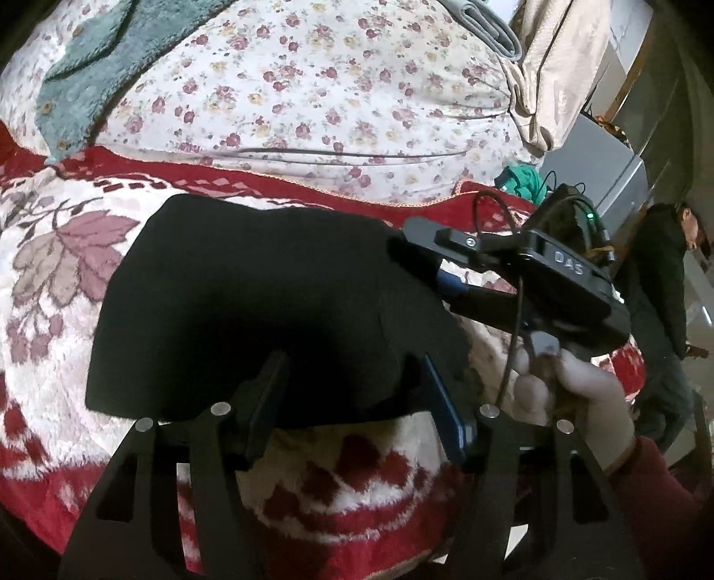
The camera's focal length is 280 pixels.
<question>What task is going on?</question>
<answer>Someone seems to be folding or handling a piece of cloth on a bed with grippers.</answer>
<question>Is the spot at column 547, row 148 or is the spot at column 428, row 393 the farther one from the camera?</question>
<answer>the spot at column 547, row 148</answer>
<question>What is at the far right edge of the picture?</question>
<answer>It is a person in dark clothing.</answer>
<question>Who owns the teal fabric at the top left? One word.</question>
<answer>Unknown</answer>
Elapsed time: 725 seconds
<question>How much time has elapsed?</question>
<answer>725 seconds</answer>
<question>Assess if the floral quilt @ column 313, row 89 is at a larger distance from the camera than the spot at column 189, row 425. Write 1 for yes and 0 for no.</question>
<answer>1</answer>
